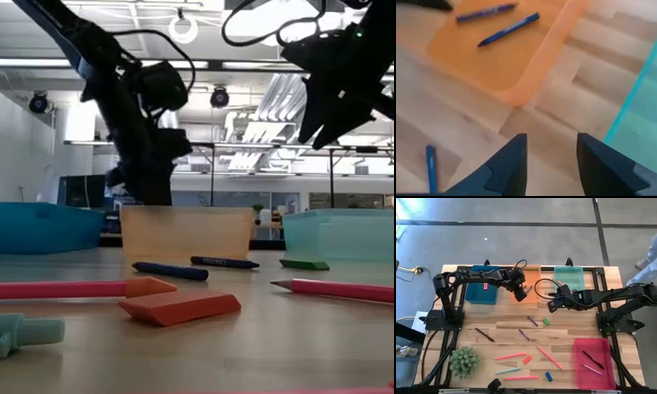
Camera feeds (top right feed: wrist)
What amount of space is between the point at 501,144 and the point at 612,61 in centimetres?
16.0

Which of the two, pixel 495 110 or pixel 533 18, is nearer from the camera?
pixel 495 110

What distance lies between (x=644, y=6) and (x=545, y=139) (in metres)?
0.206

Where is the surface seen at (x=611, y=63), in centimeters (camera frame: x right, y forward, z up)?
(10.0, 27.7, 4.1)

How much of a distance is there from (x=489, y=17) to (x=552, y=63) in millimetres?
117

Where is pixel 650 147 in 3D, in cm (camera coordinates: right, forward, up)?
(12.5, 23.6, -5.0)

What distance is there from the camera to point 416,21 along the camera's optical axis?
14.16 inches

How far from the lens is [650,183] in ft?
0.201

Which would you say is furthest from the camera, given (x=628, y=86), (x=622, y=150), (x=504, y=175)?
(x=628, y=86)

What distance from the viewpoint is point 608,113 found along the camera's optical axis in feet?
0.843

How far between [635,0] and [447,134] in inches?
11.25

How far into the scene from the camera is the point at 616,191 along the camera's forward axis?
0.066m

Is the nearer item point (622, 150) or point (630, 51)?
point (622, 150)

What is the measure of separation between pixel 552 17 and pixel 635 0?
107mm

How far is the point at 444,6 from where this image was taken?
300mm

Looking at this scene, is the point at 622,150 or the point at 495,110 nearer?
the point at 622,150

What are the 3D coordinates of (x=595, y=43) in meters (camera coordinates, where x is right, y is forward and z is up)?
(0.085, 0.290, 0.067)

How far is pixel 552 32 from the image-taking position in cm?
28.0

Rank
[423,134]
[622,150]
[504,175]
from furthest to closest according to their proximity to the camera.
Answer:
[423,134]
[622,150]
[504,175]

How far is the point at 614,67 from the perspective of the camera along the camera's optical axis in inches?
10.79

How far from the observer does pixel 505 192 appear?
0.058 meters

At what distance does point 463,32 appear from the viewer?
334 millimetres
